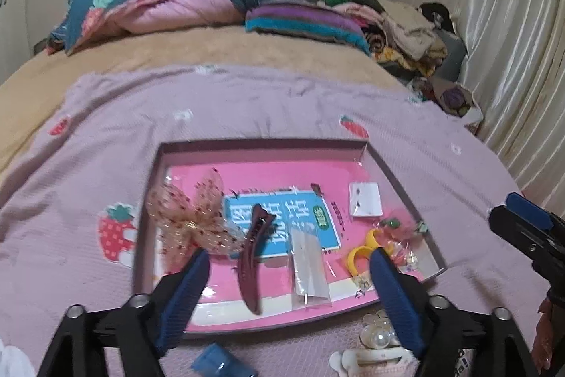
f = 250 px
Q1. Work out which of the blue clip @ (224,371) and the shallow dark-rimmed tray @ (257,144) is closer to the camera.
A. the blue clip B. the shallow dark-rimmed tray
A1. A.

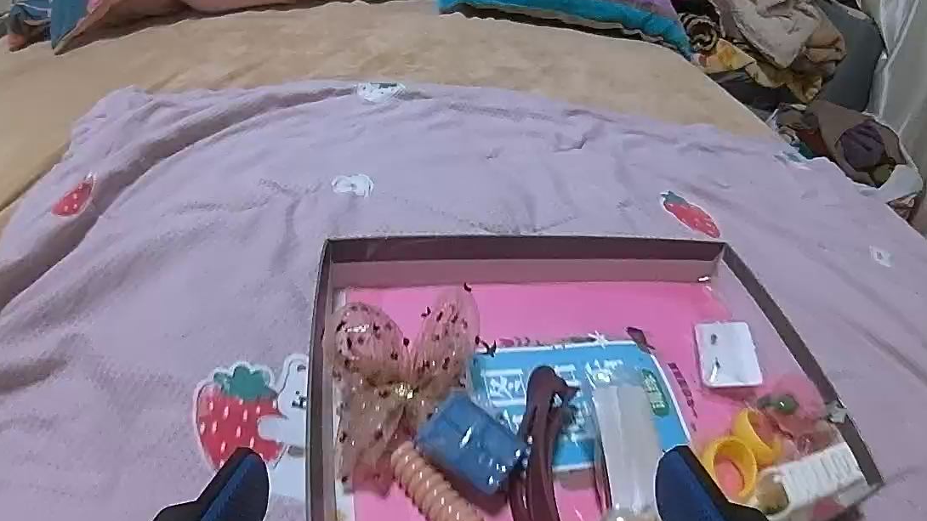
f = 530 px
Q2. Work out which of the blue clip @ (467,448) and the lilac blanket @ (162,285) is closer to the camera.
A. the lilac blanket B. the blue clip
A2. B.

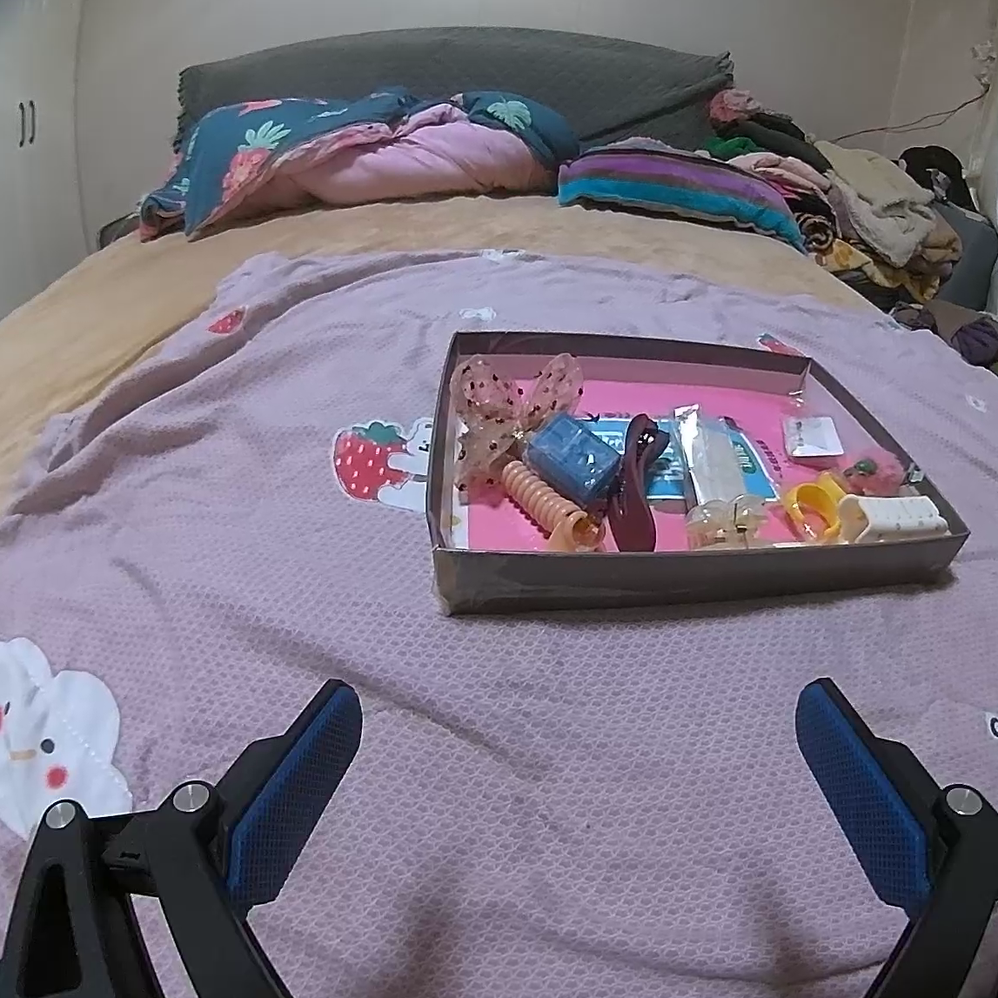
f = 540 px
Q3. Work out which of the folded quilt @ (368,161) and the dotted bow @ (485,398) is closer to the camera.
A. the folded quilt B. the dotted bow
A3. B.

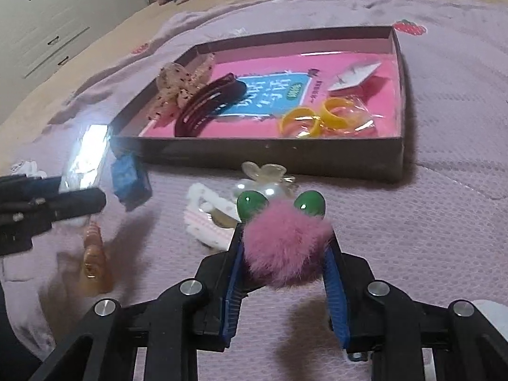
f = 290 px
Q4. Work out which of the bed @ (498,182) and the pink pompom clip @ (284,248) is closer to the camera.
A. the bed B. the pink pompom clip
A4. B.

